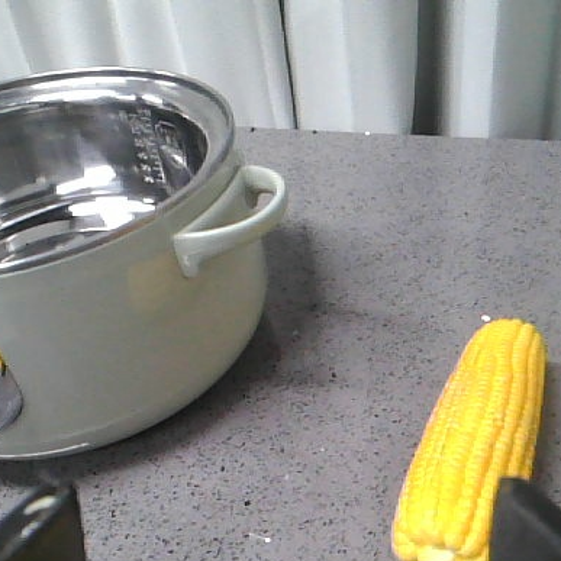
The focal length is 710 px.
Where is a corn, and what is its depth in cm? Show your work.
Position in the image: (479, 435)
Endpoints: (424, 434), (530, 473)
Apparent size = sqrt((530 - 424)**2 + (473 - 434)**2) = 113 px
Actual size ~ 4.8 cm
Depth = focal length * actual size / apparent size = 710 * 4.8 / 113 = 30.2 cm
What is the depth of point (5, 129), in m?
0.47
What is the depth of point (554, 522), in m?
0.09
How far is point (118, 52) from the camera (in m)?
0.73
